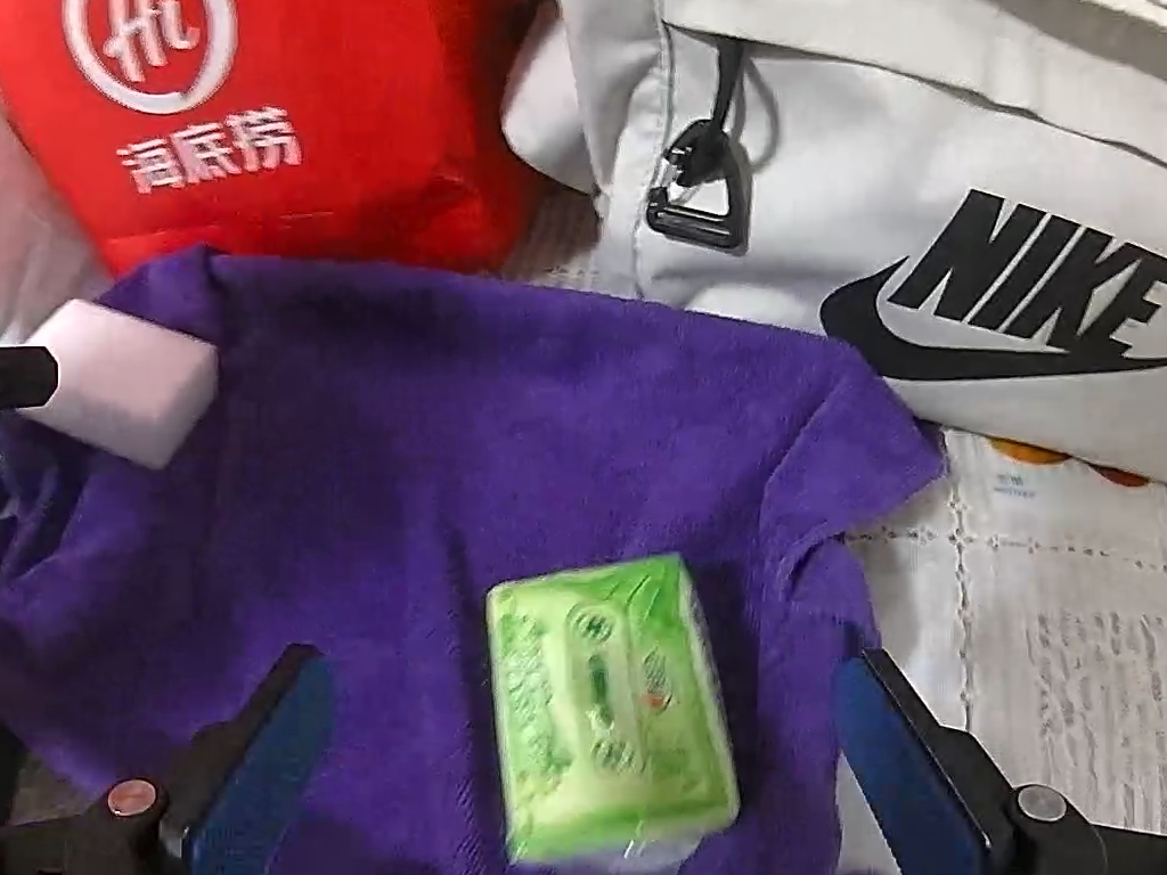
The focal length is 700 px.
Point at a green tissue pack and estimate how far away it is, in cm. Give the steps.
Position in the image: (611, 705)
Endpoints: (496, 723), (719, 701)
Span in the image = √((719 - 496)² + (723 - 701)²) = 224 px
Real span ≈ 5.5 cm
Distance from the camera = focal length × real span / span in the image = 700 × 5.5 / 224 = 17.2 cm
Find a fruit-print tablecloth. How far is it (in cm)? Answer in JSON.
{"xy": [1141, 660], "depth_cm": 17.4}
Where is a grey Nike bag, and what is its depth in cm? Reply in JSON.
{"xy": [970, 204], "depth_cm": 16.3}
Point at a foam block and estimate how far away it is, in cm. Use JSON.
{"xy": [129, 392], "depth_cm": 22.9}
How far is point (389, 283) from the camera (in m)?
0.257
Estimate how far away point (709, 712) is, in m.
0.162
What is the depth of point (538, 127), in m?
0.236
